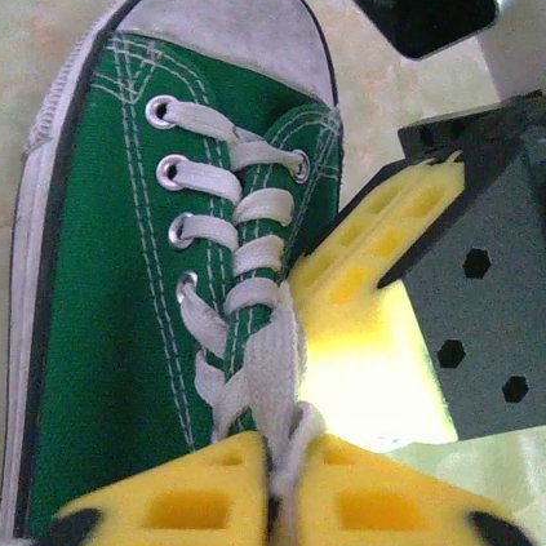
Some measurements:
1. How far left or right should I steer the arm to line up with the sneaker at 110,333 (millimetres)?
38 millimetres left, approximately.
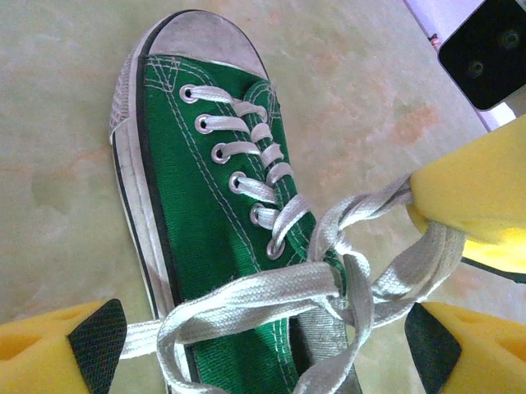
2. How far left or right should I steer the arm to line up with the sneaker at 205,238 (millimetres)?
25 millimetres left, approximately.
